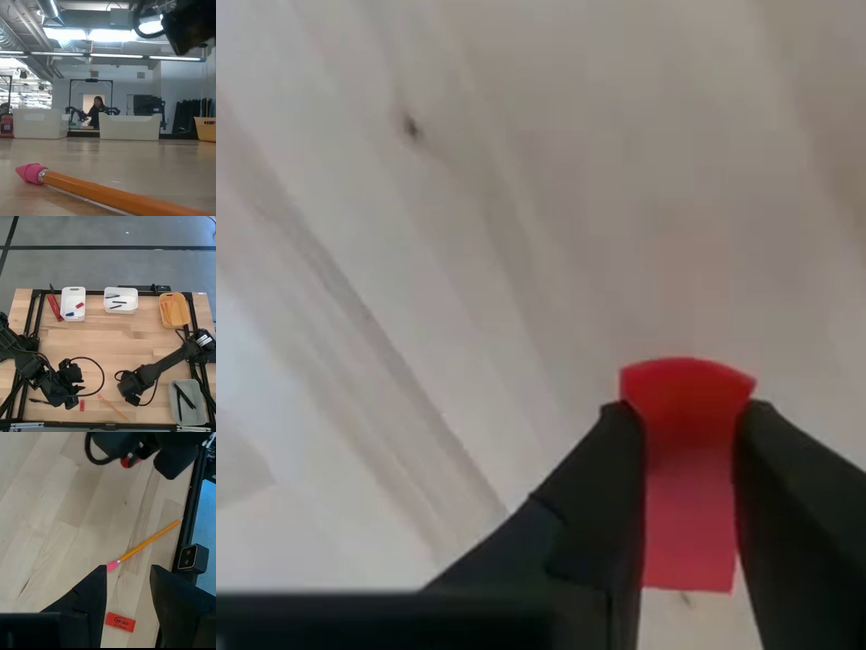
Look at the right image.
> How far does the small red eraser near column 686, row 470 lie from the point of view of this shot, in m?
0.102 m
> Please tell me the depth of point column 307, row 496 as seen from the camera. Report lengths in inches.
7.2 in
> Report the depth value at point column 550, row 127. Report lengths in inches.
5.2 in
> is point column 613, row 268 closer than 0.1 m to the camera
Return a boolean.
False
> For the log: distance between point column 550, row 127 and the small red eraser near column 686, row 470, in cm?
6.8 cm
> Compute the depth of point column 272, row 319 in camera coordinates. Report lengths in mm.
163 mm
